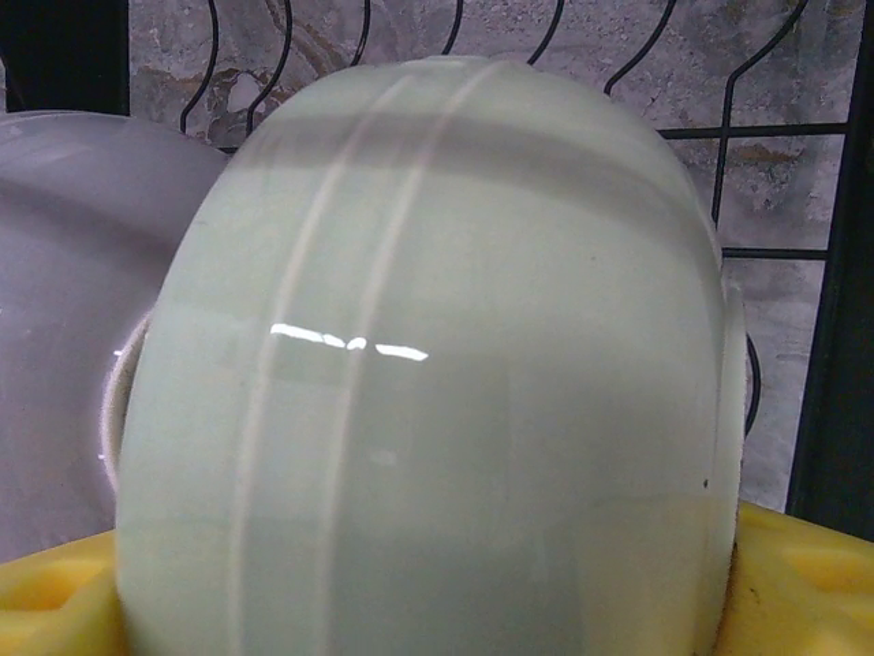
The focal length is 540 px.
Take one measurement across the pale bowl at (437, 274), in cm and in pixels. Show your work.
Actual size ≈ 7.5 cm
Edges: (141, 356), (743, 356)
Size in the image = 743 - 141 = 602 px
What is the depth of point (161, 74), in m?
0.26
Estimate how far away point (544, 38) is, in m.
0.20
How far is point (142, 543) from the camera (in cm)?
6.2
